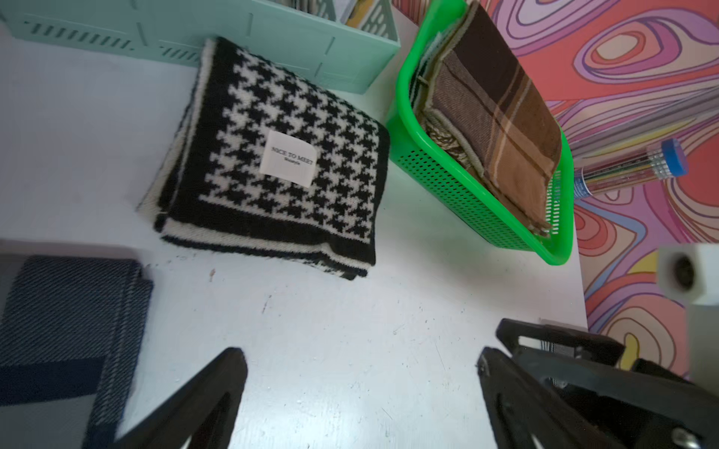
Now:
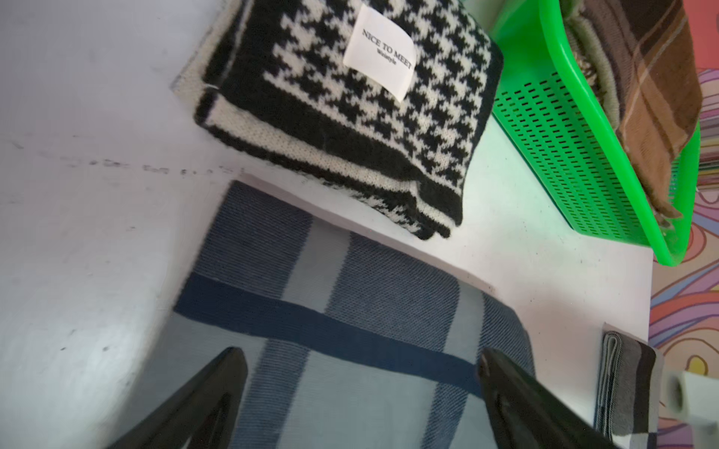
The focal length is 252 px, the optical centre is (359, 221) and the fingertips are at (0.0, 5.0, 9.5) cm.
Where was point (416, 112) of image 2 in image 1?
[323, 191]
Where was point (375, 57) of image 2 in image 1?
[283, 163]
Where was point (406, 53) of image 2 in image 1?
[307, 155]
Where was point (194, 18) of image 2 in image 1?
[154, 146]
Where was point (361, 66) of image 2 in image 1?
[273, 172]
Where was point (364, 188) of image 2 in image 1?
[286, 255]
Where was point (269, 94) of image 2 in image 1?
[203, 208]
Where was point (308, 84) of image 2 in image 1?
[233, 194]
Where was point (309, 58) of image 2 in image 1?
[233, 176]
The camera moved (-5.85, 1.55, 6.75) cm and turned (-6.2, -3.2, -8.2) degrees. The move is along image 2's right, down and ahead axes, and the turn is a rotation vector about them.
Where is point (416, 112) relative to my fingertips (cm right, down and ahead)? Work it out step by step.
Same point in image 1: (323, 191)
Lens distortion: small
Corrected for the turn = (323, 191) rotated by (6.2, 3.2, 8.2) degrees = (343, 159)
Disparity in x = 343 - 416 = -73 px
Pixels from centre = 343 - 359 = -16 px
Depth = (focal length · move right - pixels from centre · move ahead) / disparity = (252 · (-5.85) - (-16) · 6.75) / (-73) = (-1474.2 - (-108)) / (-73) = -1366.2 / (-73) = 18.7 cm
Right of the camera ≈ 4.2 cm
Down from the camera ≈ -7.5 cm
From the fingertips = (right, down, depth) - fingertips = (4.2, -7.5, 18.7) - (0.0, 5.0, 9.5) = (4.2, -12.5, 9.2) cm
Would closing now pinch that exact spot? no
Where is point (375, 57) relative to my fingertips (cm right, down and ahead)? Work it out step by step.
Same point in image 1: (283, 163)
Lens distortion: small
Corrected for the turn = (283, 163) rotated by (6.2, 3.2, 8.2) degrees = (307, 125)
Disparity in x = 307 - 375 = -68 px
Pixels from centre = 307 - 359 = -52 px
Depth = (focal length · move right - pixels from centre · move ahead) / disparity = (252 · (-5.85) - (-52) · 6.75) / (-68) = (-1474.2 - (-351)) / (-68) = -1123.2 / (-68) = 16.5 cm
Right of the camera ≈ 1.0 cm
Down from the camera ≈ -10.1 cm
From the fingertips = (right, down, depth) - fingertips = (1.0, -10.1, 16.5) - (0.0, 5.0, 9.5) = (1.0, -15.1, 7.0) cm
Would closing now pinch that exact spot? no
